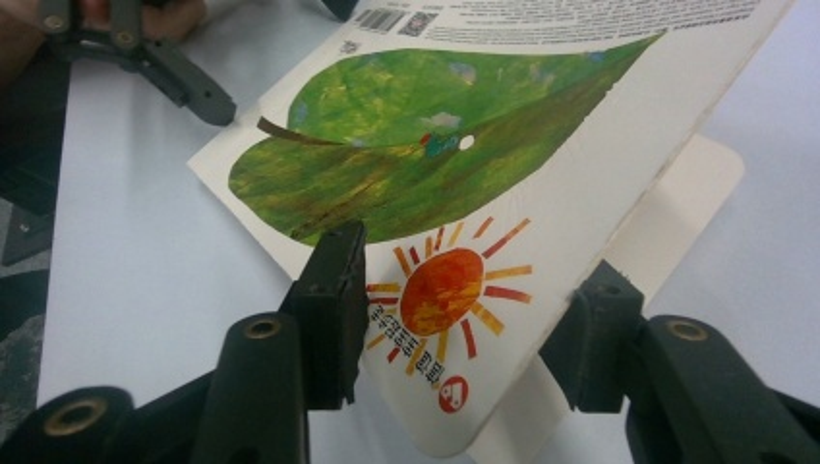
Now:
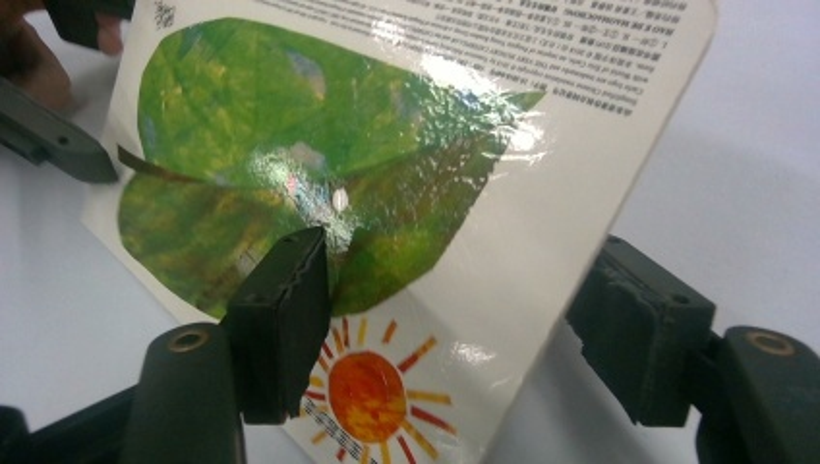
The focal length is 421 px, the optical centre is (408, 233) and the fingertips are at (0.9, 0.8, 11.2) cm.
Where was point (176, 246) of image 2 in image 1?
[291, 189]
